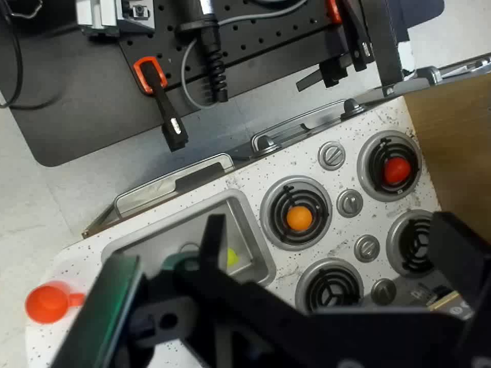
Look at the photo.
How far from the camera would you say the orange ball at x=299, y=215 is? Tell me briefly.
Answer: Roughly 0.613 metres.
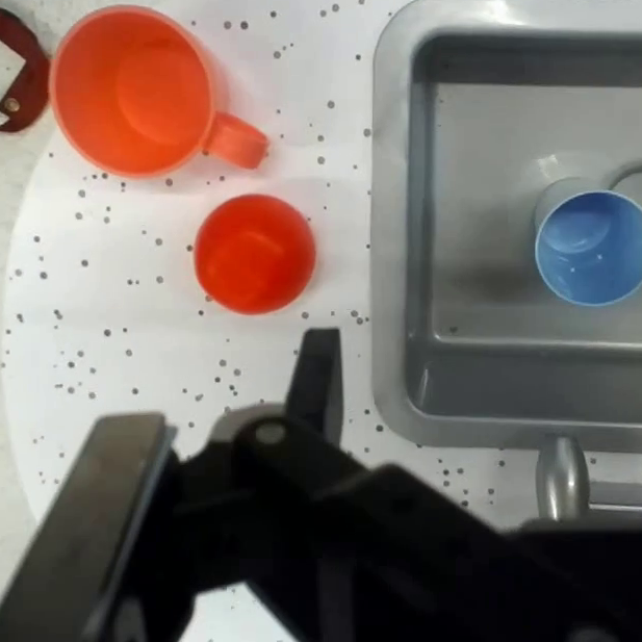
How far from the camera would you say the light blue cup at x=595, y=237 is? Tell me briefly.
Answer: Roughly 0.317 metres.
